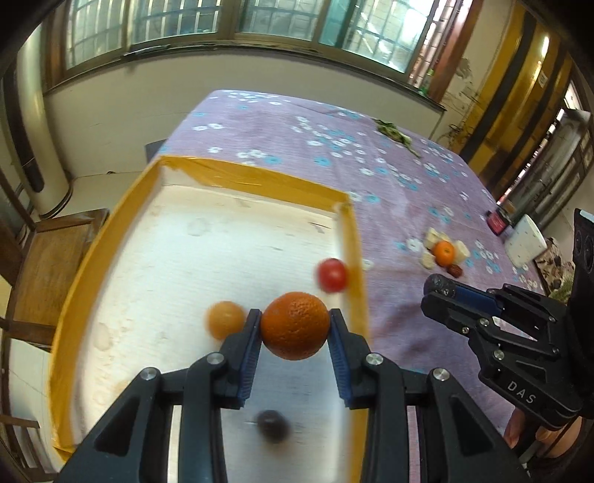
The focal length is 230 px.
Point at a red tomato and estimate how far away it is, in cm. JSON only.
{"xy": [330, 270], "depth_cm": 20.4}
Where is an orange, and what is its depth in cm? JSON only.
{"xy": [296, 322], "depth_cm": 10.3}
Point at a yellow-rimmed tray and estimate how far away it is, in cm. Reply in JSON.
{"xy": [199, 233], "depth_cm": 21.8}
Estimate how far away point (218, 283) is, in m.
0.195
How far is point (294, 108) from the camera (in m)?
0.459
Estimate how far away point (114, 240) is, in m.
0.163
